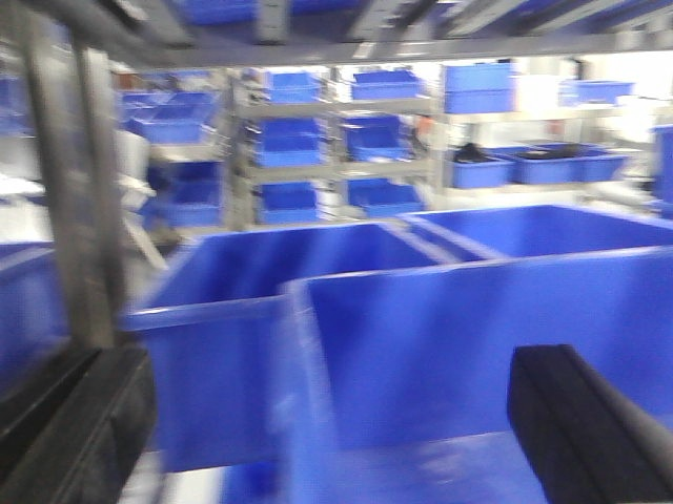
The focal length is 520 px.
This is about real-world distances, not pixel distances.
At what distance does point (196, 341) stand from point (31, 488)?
432mm

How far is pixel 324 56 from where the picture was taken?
90.3 centimetres

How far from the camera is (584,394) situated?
0.322 feet

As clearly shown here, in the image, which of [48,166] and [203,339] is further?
[48,166]

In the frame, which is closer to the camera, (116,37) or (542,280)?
(542,280)

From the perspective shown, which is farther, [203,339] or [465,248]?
[465,248]

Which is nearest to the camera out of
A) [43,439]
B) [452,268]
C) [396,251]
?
[43,439]

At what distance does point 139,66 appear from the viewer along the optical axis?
2.768 feet

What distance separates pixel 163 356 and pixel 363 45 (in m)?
0.65

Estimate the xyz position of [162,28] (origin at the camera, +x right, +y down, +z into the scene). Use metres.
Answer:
(-0.245, -0.306, 0.796)

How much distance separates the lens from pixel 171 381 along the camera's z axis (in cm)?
50.0

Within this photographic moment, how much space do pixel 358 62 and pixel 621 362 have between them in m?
0.56

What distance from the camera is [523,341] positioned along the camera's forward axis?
502 millimetres

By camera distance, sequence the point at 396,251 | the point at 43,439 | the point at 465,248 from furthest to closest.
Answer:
the point at 396,251 > the point at 465,248 > the point at 43,439

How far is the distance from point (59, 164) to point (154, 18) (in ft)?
0.84

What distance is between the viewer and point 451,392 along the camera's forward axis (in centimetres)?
50.2

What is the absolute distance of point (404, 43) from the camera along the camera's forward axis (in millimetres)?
925

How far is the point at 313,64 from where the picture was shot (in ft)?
2.74

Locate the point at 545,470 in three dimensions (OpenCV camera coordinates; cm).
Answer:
(4.3, 4.7, 10.1)

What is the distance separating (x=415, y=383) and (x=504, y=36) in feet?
2.32

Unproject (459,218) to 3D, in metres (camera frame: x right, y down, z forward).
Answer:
(0.238, -0.018, 0.909)

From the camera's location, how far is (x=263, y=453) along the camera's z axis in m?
0.52

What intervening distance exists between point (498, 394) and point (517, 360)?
1.417ft
